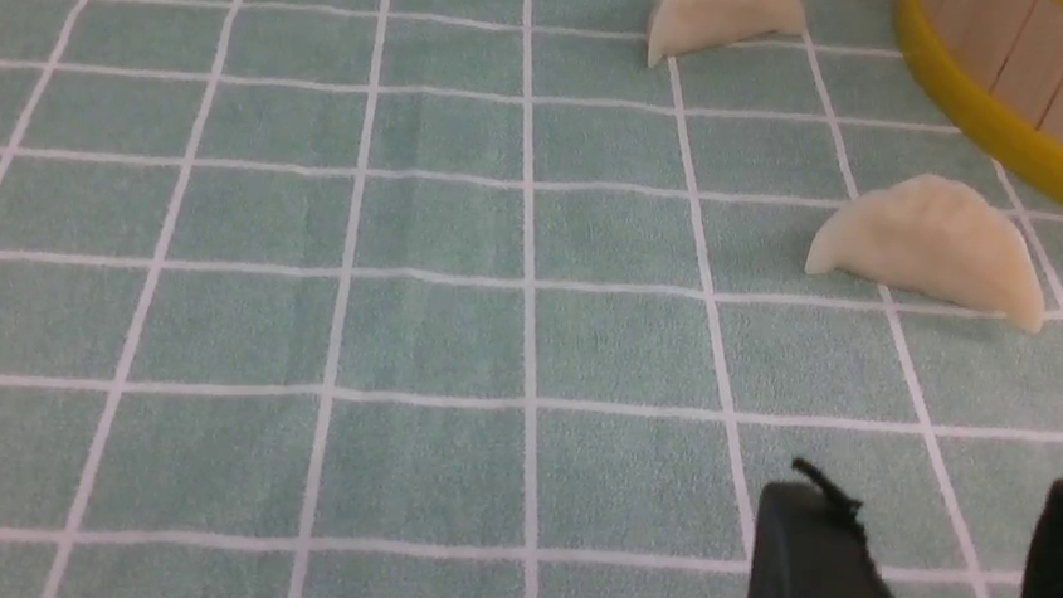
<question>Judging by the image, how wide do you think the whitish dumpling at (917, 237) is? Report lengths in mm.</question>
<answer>The width of the whitish dumpling at (917, 237) is 30 mm.</answer>
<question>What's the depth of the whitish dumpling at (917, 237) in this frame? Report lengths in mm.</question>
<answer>The whitish dumpling at (917, 237) is at a depth of 292 mm.</answer>
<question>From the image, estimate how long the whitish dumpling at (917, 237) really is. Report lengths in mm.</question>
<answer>In real life, the whitish dumpling at (917, 237) is about 51 mm long.</answer>
